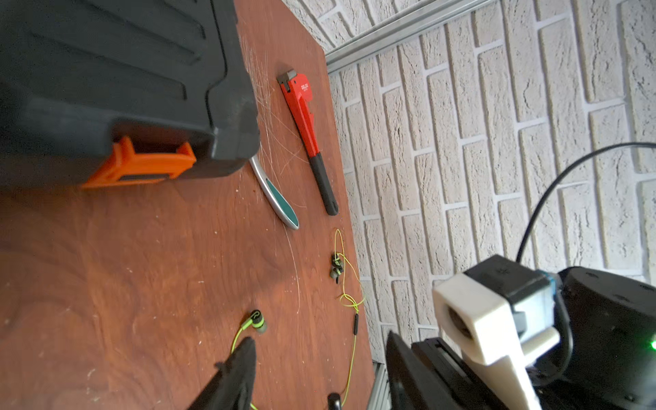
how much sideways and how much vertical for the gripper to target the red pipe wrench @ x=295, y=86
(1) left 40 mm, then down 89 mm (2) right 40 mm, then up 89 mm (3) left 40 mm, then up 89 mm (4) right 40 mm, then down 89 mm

3

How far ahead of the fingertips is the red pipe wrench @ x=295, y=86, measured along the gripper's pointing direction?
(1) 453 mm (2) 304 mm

2

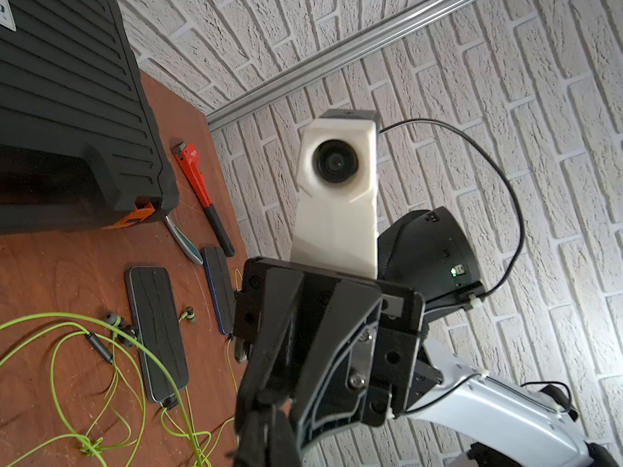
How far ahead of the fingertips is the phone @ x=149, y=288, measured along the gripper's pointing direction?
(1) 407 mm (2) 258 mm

2

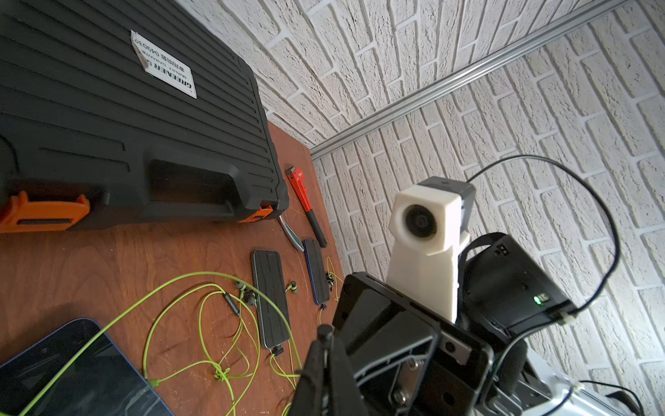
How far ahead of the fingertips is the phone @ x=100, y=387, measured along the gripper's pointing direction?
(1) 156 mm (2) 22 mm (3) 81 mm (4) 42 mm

4

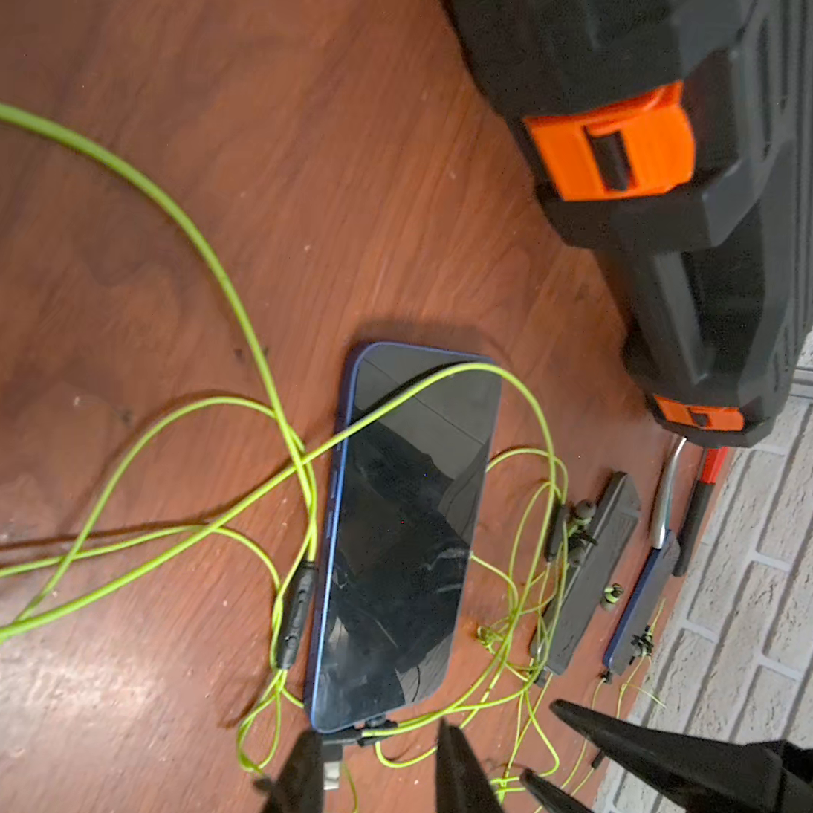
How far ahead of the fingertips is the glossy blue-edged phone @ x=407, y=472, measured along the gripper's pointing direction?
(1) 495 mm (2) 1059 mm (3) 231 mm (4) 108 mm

4

